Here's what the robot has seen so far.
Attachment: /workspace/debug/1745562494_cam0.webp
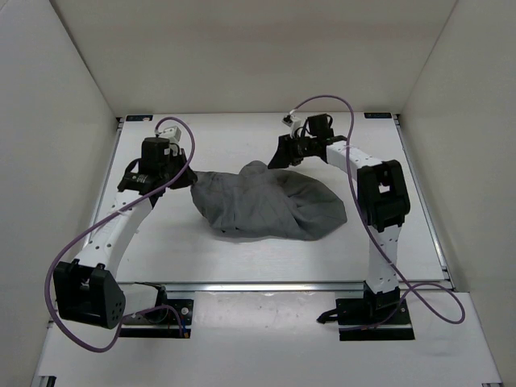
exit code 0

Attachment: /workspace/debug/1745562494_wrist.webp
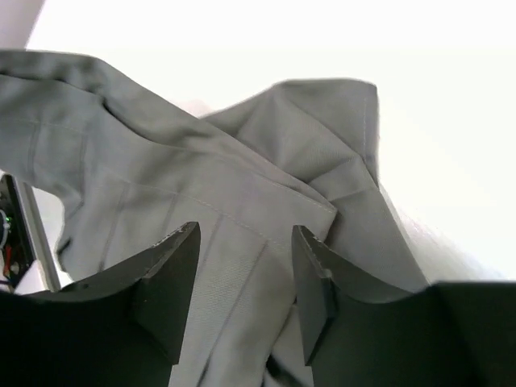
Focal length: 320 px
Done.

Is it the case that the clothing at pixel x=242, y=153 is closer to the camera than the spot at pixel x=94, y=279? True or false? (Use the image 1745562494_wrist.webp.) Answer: false
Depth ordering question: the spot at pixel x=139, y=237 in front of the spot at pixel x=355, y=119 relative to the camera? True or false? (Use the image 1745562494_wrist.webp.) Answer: false
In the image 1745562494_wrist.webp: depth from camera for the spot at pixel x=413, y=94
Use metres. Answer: 0.198 m
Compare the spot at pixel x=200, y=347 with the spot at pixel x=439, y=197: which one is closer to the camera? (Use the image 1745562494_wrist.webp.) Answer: the spot at pixel x=439, y=197
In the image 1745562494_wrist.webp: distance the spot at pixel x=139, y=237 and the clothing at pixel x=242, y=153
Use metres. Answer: 0.113 m
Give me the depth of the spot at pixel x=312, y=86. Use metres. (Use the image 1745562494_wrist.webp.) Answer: 0.223 m
